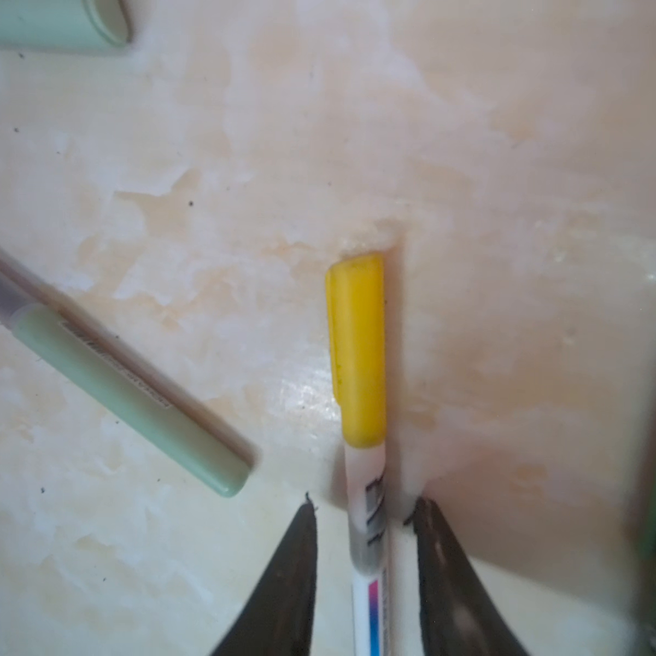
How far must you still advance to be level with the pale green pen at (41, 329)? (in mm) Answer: Close to 34 millimeters.
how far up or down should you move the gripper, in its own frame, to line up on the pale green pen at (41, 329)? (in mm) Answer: Go 35 millimeters up.
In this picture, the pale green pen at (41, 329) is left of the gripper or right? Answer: Left, judging by the image.
